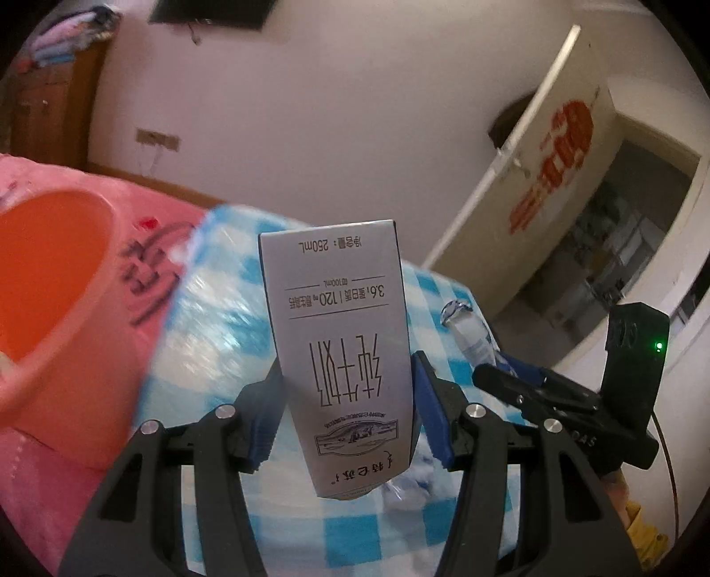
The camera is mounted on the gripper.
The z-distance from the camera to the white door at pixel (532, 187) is 108.3 cm.
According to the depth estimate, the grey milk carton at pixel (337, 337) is 10.0 cm from the camera.
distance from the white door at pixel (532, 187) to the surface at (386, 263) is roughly 142.8 cm
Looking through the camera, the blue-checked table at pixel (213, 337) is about 26.6 cm away.
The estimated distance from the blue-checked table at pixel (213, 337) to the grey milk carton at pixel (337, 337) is 22.3 cm.
